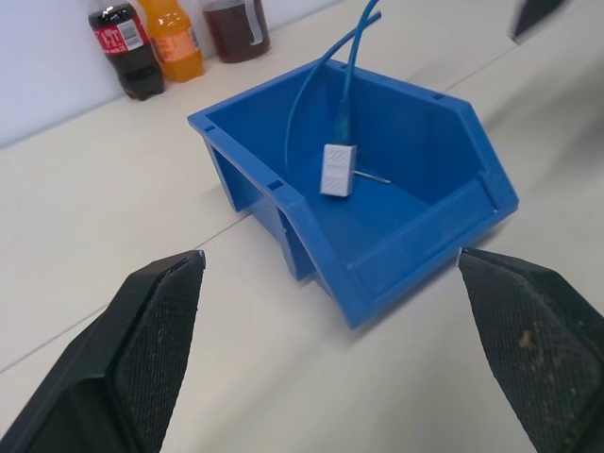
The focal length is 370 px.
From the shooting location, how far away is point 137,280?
76 millimetres

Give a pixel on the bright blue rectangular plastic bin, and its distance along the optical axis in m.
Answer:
(444,211), 0.194 m

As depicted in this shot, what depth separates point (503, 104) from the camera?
1.116 feet

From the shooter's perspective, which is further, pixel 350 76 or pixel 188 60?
pixel 188 60

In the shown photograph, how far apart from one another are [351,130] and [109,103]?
0.415 m

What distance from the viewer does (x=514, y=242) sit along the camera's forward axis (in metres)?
0.222

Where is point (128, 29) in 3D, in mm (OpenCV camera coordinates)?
(-226, -261, 481)

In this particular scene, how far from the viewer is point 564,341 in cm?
6.3

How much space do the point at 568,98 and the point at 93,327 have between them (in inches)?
15.91

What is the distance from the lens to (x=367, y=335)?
19.7 centimetres

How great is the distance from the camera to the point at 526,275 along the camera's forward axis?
7.5 cm

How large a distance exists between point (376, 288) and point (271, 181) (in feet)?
0.238

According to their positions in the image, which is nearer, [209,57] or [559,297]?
[559,297]

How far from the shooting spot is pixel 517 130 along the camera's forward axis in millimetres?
306

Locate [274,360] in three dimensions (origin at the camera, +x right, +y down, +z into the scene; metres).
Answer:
(-0.015, 0.069, 0.195)

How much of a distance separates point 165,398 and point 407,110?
212mm

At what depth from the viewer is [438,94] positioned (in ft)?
0.705

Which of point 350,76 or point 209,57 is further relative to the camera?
point 209,57

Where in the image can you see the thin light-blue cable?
(351, 62)
